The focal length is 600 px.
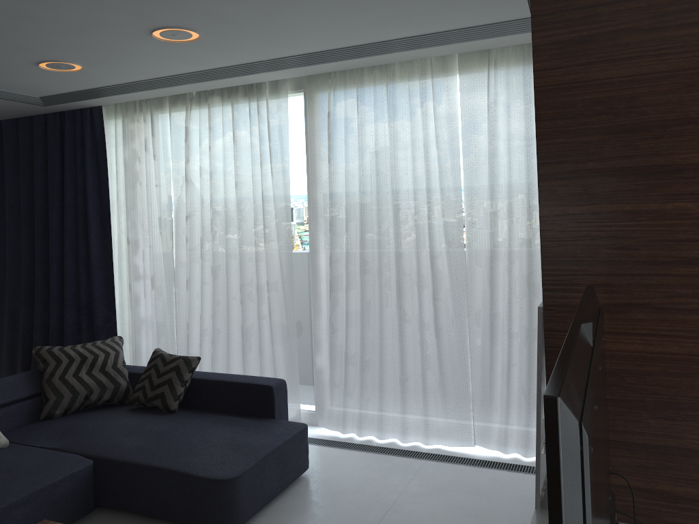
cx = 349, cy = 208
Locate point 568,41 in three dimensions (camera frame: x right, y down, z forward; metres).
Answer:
(0.74, -0.56, 2.04)

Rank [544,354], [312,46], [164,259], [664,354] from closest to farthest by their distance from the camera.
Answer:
[664,354] < [544,354] < [312,46] < [164,259]

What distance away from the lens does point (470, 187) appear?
386 cm

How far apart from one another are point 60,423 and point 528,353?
2.91 m

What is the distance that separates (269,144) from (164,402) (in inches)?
75.8

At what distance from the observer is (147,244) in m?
5.02

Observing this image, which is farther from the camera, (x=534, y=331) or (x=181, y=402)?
(x=181, y=402)

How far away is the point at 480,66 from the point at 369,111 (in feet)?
2.65

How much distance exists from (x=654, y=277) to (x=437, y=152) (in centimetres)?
212

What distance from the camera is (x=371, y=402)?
4.16m

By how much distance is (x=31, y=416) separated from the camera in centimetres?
384

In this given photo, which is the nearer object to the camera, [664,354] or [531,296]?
[664,354]

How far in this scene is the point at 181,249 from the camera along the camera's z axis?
488cm

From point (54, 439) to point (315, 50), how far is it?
9.05ft

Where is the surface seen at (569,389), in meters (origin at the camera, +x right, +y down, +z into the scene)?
(0.32, 0.26, 0.88)

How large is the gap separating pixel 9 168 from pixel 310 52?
3.49 m

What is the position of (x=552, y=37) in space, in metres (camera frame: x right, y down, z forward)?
(0.69, -0.58, 2.06)

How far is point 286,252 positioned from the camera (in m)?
4.49

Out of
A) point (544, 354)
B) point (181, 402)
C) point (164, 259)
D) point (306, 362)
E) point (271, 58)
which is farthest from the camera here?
point (164, 259)

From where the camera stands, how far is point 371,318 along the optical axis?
416 cm

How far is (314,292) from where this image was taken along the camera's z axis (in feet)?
14.2

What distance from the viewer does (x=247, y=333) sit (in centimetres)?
460

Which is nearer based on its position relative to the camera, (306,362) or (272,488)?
(272,488)
